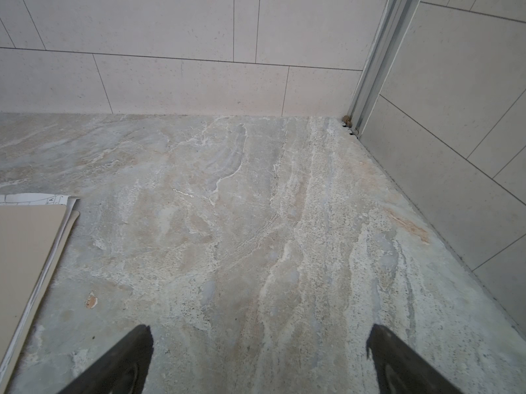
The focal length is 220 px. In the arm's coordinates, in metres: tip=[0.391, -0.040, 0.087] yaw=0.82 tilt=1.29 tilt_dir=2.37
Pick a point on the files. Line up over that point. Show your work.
Files: at (33, 198)
Going straight down, the gripper lands at: (248, 380)
Error right in the image ≈ -0.229 m
Error up in the image ≈ 0.143 m
Image right, in the arm's axes = (cos(yaw), sin(yaw)) = (cos(0.82), sin(0.82)) = (0.682, 0.731)
Image up, in the arm's axes = (-sin(yaw), cos(yaw)) = (-0.731, 0.682)
Move = error right × image right + error up × image up = -0.229 × (0.682, 0.731) + 0.143 × (-0.731, 0.682) = (-0.261, -0.070) m
Target = tip + move = (0.391, -0.040) + (-0.261, -0.070) = (0.130, -0.110) m
Length of the move = √((-0.261)² + (-0.070)²) = 0.270 m
Lined up before moving (within 0.02 m)? 0.270 ≥ 0.02, so no
